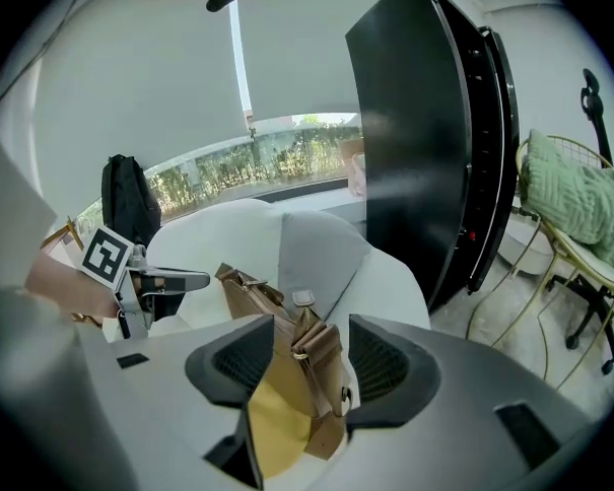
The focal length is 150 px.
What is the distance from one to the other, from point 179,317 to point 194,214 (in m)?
0.321

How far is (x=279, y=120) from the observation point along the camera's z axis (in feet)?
1.908

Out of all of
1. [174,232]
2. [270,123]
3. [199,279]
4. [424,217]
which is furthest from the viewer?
[270,123]

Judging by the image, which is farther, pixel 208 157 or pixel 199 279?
pixel 208 157

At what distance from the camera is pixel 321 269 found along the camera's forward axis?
377mm

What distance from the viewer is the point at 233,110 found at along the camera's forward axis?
50.0 cm

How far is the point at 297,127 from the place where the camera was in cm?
70.6

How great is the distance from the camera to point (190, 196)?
75.7 centimetres

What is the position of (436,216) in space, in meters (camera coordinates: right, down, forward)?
(0.318, -0.069, 0.302)

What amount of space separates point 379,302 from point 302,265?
20.1cm

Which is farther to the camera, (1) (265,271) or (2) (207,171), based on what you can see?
(2) (207,171)

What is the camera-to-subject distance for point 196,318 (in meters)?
0.376

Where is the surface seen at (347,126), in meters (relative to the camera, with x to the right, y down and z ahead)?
(0.232, -0.685, 0.724)

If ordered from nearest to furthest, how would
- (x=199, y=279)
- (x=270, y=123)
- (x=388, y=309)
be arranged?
(x=199, y=279)
(x=388, y=309)
(x=270, y=123)

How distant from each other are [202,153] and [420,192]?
95.9 cm

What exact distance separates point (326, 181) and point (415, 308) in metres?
0.759

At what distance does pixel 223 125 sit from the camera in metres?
0.523

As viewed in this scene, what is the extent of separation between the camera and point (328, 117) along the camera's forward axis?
2.207 feet

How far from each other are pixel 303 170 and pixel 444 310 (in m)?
0.974

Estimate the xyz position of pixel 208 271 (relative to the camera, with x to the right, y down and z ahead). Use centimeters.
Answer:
(-28.1, 7.5, 39.2)

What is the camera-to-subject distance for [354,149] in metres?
0.590

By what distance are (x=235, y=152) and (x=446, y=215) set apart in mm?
941

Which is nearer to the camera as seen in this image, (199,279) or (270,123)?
(199,279)
